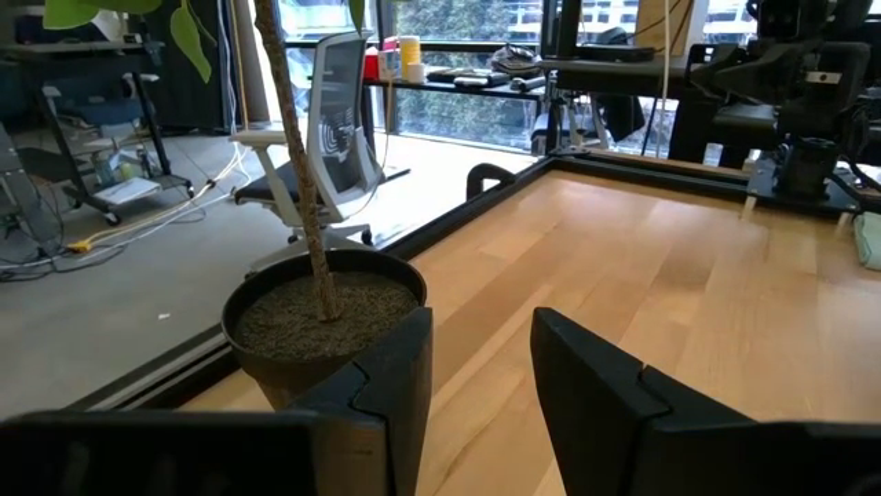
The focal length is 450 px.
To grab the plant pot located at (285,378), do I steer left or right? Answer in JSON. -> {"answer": "left"}
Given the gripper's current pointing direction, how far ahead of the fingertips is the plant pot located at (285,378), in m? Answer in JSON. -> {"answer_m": 0.105}
